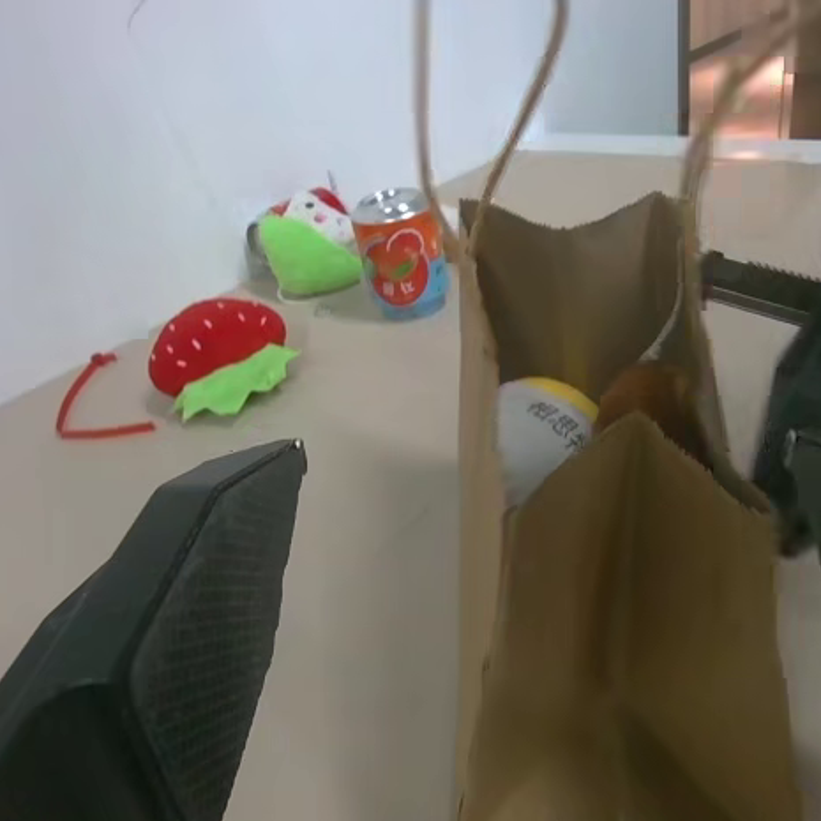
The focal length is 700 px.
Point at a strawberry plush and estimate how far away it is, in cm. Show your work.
Location: (218, 354)
Endpoints: (163, 393), (277, 315)
Apparent size = √((277 - 163)² + (393 - 315)²) = 138 px
Actual size ≈ 9.2 cm
Distance from the camera = focal length · actual size / apparent size = 700 · 9.2 / 138 = 46.7 cm
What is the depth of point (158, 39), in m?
0.558
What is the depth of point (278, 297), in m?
0.611
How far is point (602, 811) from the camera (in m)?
0.195
